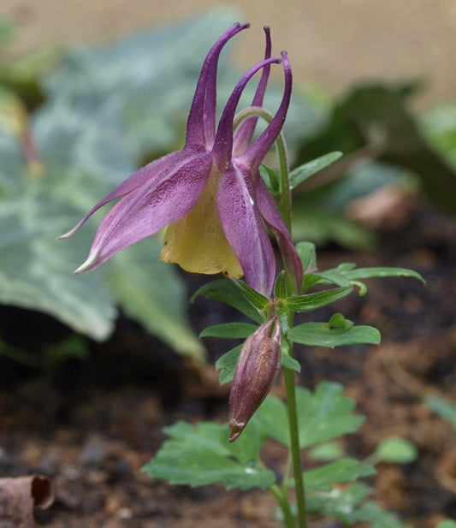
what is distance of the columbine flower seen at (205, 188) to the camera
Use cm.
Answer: The depth is 18.2 cm.
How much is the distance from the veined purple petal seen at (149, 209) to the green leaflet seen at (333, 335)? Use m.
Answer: roughly 0.037 m
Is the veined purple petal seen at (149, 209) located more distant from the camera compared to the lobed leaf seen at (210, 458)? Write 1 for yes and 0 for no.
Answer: 0
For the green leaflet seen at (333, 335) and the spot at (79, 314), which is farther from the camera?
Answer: It's the spot at (79, 314).
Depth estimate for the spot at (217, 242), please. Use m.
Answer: That's 0.183 m.
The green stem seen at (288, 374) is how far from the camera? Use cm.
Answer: Maybe 20.0 cm.
